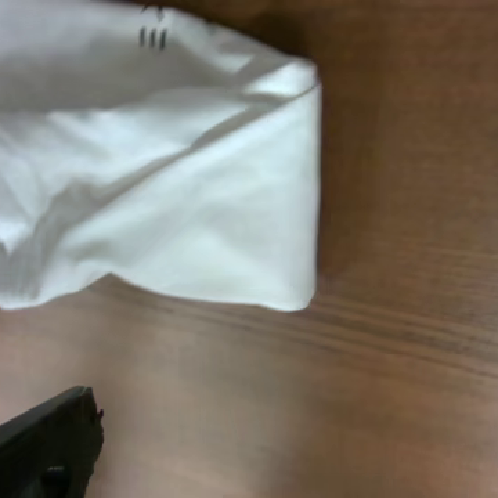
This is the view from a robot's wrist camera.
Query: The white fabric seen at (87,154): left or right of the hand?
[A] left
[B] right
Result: A
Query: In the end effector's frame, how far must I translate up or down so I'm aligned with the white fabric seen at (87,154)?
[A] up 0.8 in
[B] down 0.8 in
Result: A
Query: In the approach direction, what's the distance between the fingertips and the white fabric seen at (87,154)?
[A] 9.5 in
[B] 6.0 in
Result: B
